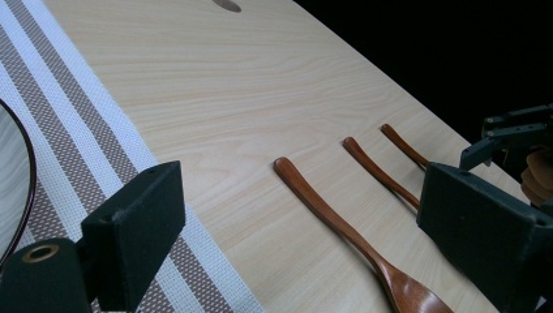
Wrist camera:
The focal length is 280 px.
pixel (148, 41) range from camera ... 279 mm
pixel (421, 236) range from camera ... 254 mm
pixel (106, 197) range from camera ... 156 mm
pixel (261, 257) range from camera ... 173 mm
